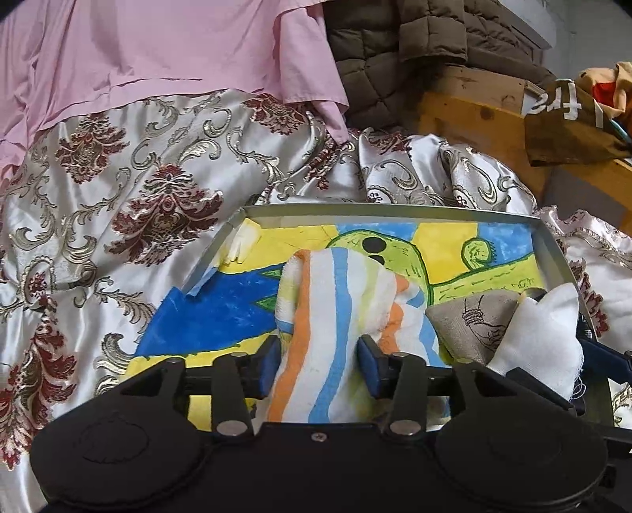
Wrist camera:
If I drew a straight line from the spot at pixel (98, 274) to the spot at pixel (176, 266), how long would it be?
a) 22.0 centimetres b) 11.3 centimetres
b
How far into the scene is the spot at pixel (98, 274), counting from the camera?
a) 29.9 centimetres b) 58.2 centimetres
a
From this vantage point, how far off is the spot at pixel (126, 307)?
a) 26.4 centimetres b) 13.8 centimetres
a
Quick one: depth of the spot at pixel (157, 233)?
a) 20.2 centimetres b) 35.1 centimetres
b
Depth-wise, which is further back, the spot at pixel (386, 158) or the spot at pixel (331, 168)?
a) the spot at pixel (331, 168) b) the spot at pixel (386, 158)
a
How far off is the spot at pixel (176, 266) from whoever took this picture?
a) 32.3 centimetres b) 65.0 centimetres
a
